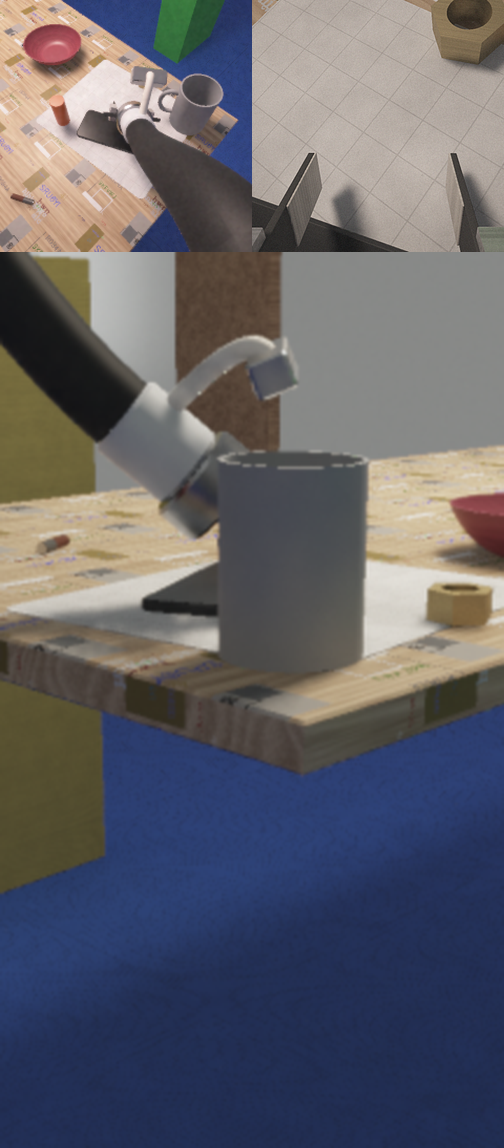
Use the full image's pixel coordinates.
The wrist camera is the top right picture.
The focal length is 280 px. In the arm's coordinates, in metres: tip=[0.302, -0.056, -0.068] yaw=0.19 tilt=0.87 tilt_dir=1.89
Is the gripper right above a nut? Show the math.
Nut: at (469, 40)
Spot straight below the gripper: (389, 176)
Offset right in the picture ≈ 0.045 m
Offset up in the picture ≈ 0.067 m
Picture right, in the arm's axes = (cos(yaw), sin(yaw)) = (cos(0.19), sin(0.19)) = (0.982, 0.189)
Picture up, in the arm's axes = (-sin(yaw), cos(yaw)) = (-0.189, 0.982)
Move = offset right * picture right + offset up * picture up = 0.045 * (0.982, 0.189) + 0.067 * (-0.189, 0.982) = (0.032, 0.074) m
Goal = tip + move = (0.302, -0.056) + (0.032, 0.074) = (0.334, 0.018) m
Distance to move = sqrt(0.032^2 + 0.074^2) = 0.081 m
Lined up (within 0.02 m)? 0.081 >= 0.02, so no
